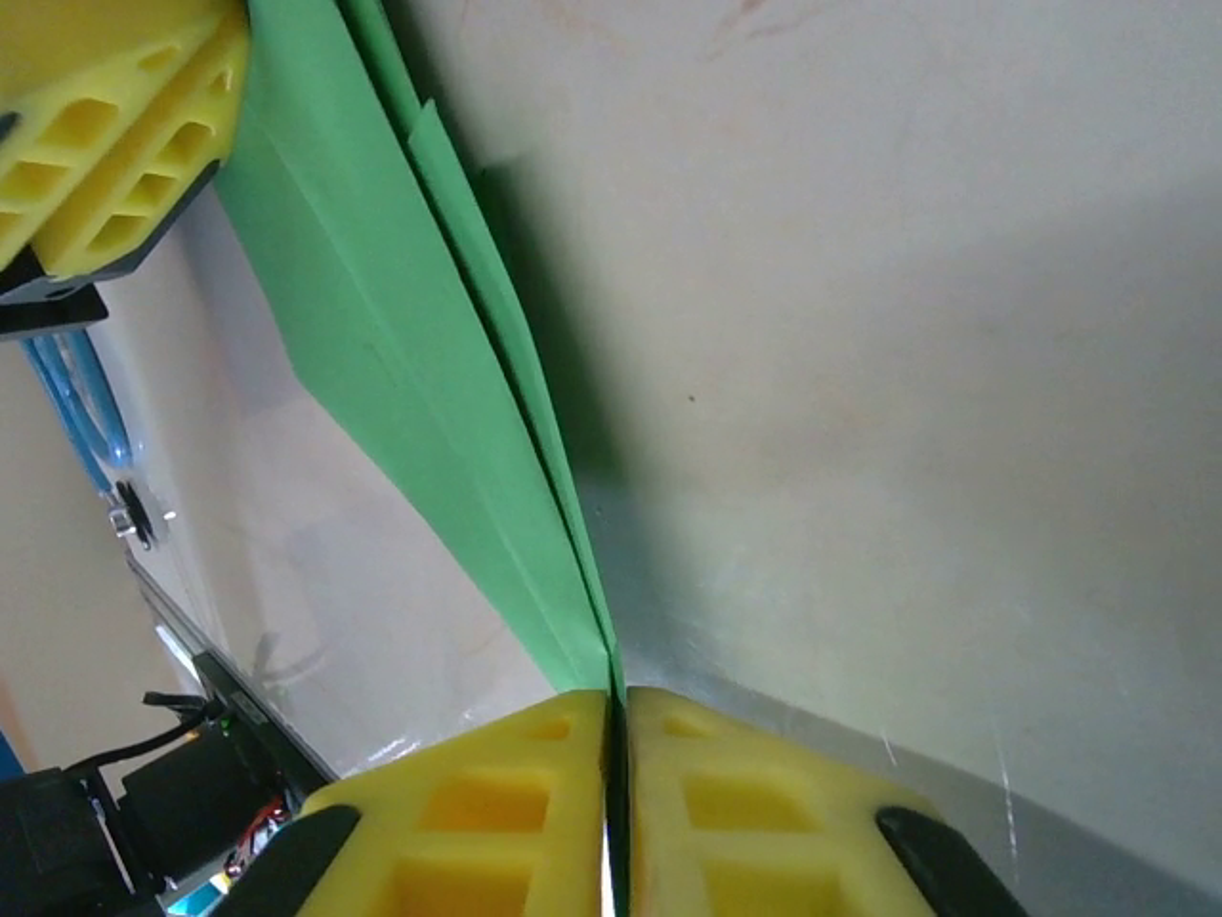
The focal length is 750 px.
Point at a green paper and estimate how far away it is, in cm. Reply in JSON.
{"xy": [384, 335], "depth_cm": 12.6}
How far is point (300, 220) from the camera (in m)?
0.135
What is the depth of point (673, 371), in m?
0.082
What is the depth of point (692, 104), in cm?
6.8
